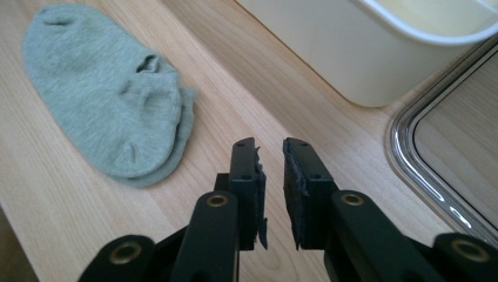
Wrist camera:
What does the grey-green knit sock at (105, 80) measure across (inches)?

3.2 inches

